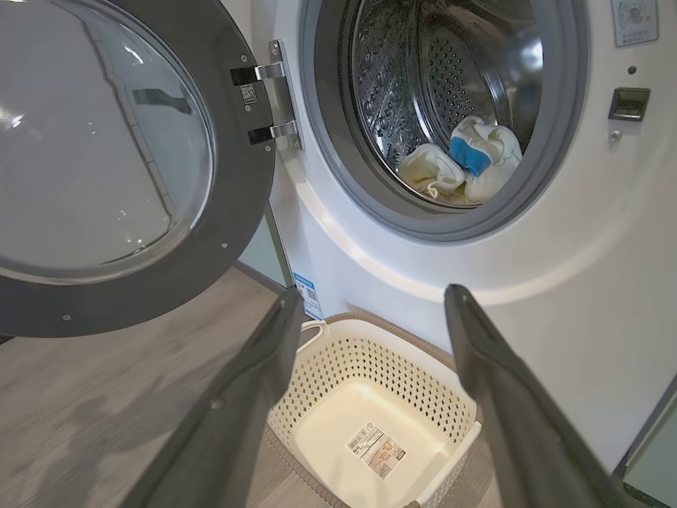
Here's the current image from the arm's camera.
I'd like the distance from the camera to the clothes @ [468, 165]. 49.4 centimeters
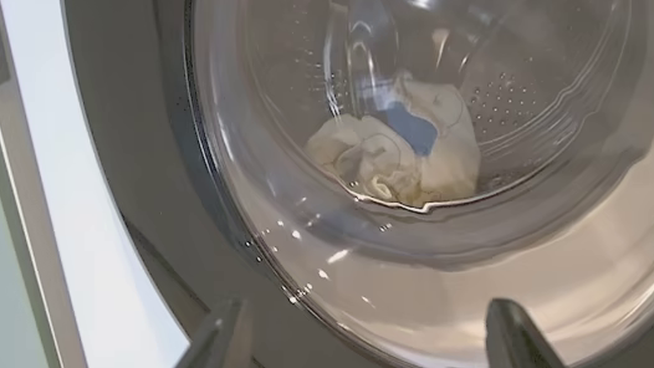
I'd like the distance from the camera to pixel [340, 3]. 41.3 centimeters
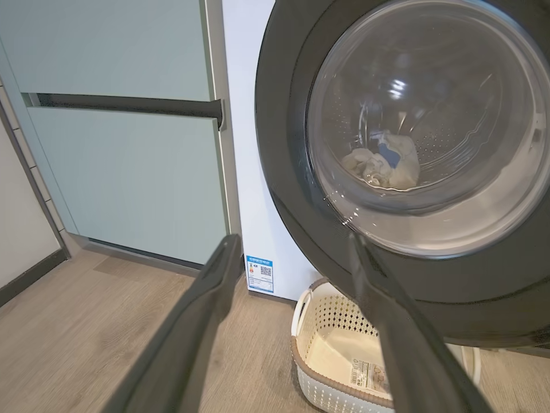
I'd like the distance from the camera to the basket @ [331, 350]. 61.2 centimeters
